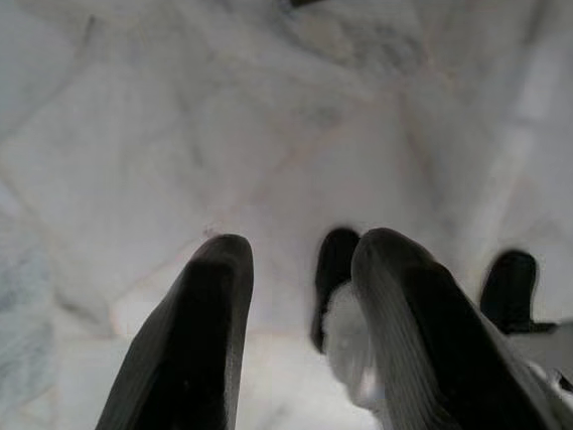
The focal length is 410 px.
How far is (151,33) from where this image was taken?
67.5cm

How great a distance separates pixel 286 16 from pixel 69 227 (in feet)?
1.610

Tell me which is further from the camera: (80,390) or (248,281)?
(80,390)

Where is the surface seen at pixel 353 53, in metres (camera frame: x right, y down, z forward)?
(0.108, -0.259, 0.666)

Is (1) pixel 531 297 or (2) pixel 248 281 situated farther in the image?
(1) pixel 531 297

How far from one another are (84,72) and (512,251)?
2.536 feet

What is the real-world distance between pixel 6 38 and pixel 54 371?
0.631 meters

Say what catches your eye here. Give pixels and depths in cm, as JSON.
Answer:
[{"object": "pale marble floor", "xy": [152, 132], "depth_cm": 66.4}]

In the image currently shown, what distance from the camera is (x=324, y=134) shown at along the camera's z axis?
66.8cm

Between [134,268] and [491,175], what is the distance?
0.594 m

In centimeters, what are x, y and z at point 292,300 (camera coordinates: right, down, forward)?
(1.0, 13.6, 65.5)

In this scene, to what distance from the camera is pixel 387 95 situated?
0.665 meters

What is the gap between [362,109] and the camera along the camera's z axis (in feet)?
2.183

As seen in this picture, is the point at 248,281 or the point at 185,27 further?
the point at 185,27

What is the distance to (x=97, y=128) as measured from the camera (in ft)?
2.194

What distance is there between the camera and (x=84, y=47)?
2.322ft

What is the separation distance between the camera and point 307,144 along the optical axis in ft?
2.201

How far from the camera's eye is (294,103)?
66.9 centimetres
